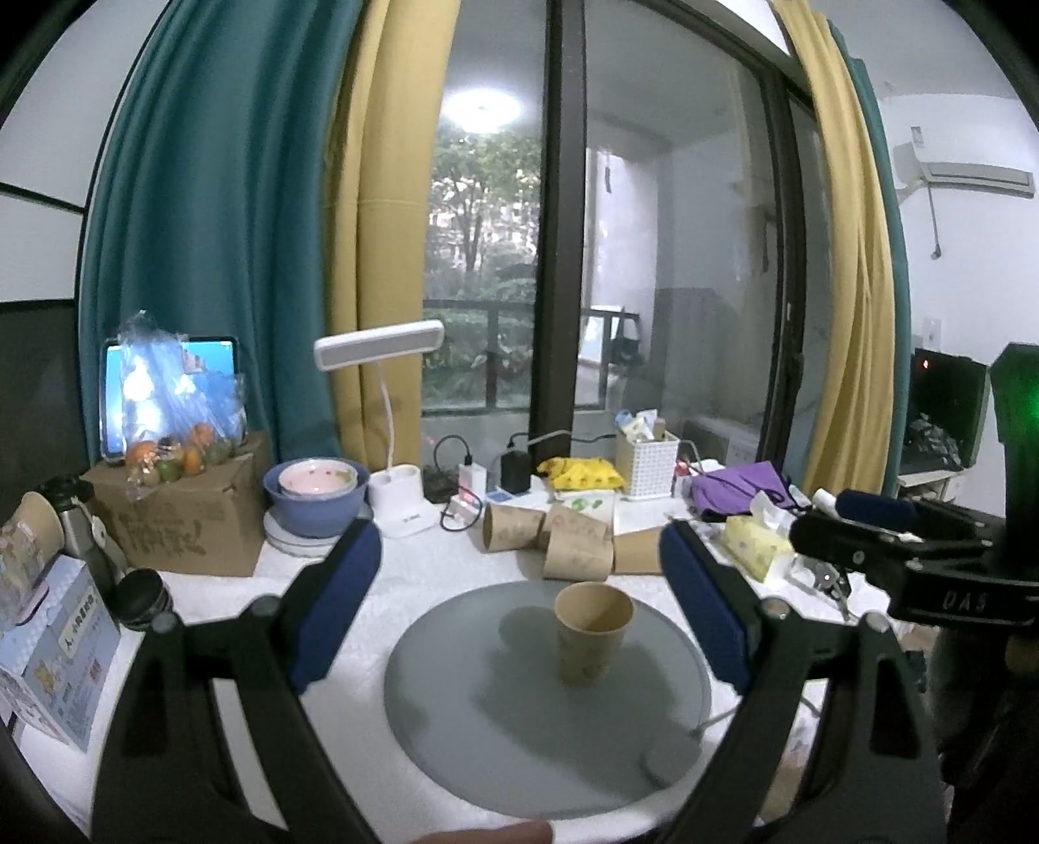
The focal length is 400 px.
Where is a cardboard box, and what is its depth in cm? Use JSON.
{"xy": [203, 522], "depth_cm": 36.0}
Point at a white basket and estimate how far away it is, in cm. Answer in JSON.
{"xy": [643, 464], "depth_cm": 70.2}
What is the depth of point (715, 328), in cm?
98.7
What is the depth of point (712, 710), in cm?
26.4
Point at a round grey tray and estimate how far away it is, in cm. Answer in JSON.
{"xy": [481, 710], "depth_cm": 28.2}
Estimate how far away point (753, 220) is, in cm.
95.0
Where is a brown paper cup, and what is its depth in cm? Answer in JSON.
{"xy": [593, 613], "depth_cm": 34.7}
